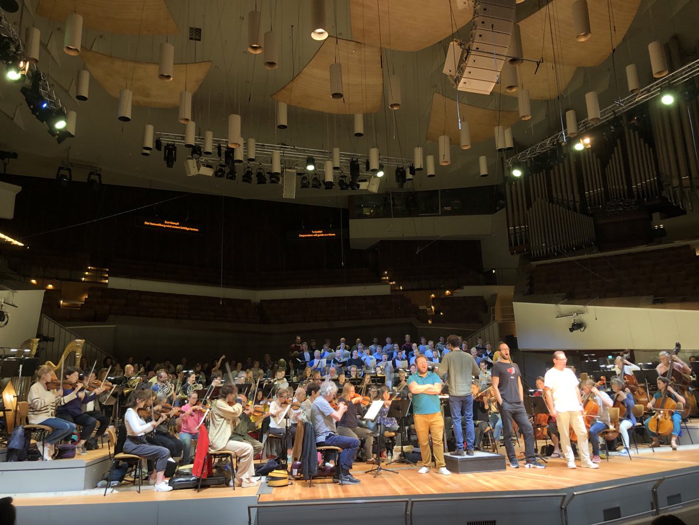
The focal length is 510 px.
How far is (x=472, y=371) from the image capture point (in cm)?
634

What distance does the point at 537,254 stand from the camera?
15719 millimetres

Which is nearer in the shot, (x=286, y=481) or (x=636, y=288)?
(x=286, y=481)

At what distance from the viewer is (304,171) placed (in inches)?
632

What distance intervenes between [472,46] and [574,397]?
15.5ft

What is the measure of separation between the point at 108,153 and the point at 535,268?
13721 mm

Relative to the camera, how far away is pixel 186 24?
10.7 meters

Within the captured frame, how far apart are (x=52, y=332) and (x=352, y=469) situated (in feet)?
35.7

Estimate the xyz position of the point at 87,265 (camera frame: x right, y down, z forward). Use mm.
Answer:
(-8946, 90, 17500)

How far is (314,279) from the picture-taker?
2047 cm

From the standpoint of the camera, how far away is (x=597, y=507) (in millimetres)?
4328

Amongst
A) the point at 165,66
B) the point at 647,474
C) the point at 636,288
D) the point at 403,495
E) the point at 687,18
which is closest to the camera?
the point at 403,495

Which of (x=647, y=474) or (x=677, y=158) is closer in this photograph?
(x=647, y=474)

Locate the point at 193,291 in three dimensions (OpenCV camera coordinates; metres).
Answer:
(-5.87, 1.08, 19.22)

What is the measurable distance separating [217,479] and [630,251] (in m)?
12.2

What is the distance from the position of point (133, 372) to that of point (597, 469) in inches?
334

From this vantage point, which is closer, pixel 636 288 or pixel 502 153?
pixel 636 288

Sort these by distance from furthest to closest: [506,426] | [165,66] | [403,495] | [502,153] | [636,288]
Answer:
1. [502,153]
2. [636,288]
3. [165,66]
4. [506,426]
5. [403,495]

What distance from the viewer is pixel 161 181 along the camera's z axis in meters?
18.7

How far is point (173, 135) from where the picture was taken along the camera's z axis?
13.6m

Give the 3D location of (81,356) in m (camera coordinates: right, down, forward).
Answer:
(-7.34, 2.58, 14.05)

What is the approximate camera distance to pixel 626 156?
13133mm

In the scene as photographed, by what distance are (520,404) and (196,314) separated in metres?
14.0
